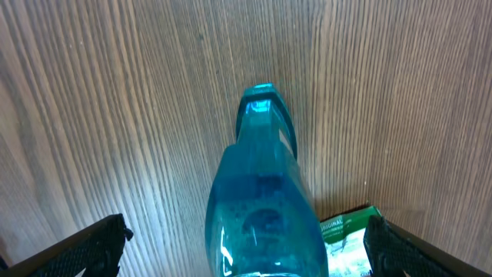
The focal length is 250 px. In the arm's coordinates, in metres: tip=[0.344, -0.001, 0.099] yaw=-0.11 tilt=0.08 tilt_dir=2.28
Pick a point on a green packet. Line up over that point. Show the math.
Green packet: pixel (342, 228)
Where the gripper would land: (253, 126)
Error right in the image ≈ 0.076 m
Error up in the image ≈ -0.080 m
Image right, in the arm's axes = (cos(yaw), sin(yaw)) = (cos(-0.11), sin(-0.11)) = (0.994, -0.110)
Image up, in the arm's axes = (-sin(yaw), cos(yaw)) = (0.110, 0.994)
Move = error right × image right + error up × image up = 0.076 × (0.994, -0.110) + (-0.080) × (0.110, 0.994) = (0.067, -0.088) m
New position = tip + move = (0.344, -0.001) + (0.067, -0.088) = (0.411, -0.089) m
Length of the move = √(0.067² + (-0.088)²) = 0.111 m
Lined up before the move (within 0.02 m)? 0.111 ≥ 0.02, so no
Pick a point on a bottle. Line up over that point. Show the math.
Bottle: pixel (264, 239)
Where the gripper would land: (253, 126)
Error right in the image ≈ 0.006 m
Error up in the image ≈ 0.018 m, after correcting for the viewing angle (in raw pixels, the point is below the landing spot)
Image right, in the arm's axes = (cos(yaw), sin(yaw)) = (cos(-0.11), sin(-0.11)) = (0.994, -0.110)
Image up, in the arm's axes = (-sin(yaw), cos(yaw)) = (0.110, 0.994)
Move = error right × image right + error up × image up = 0.006 × (0.994, -0.110) + 0.018 × (0.110, 0.994) = (0.008, 0.017) m
New position = tip + move = (0.344, -0.001) + (0.008, 0.017) = (0.352, 0.016) m
Length of the move = √(0.008² + 0.017²) = 0.019 m
Lined up before the move (within 0.02 m)? 0.019 < 0.02, so yes
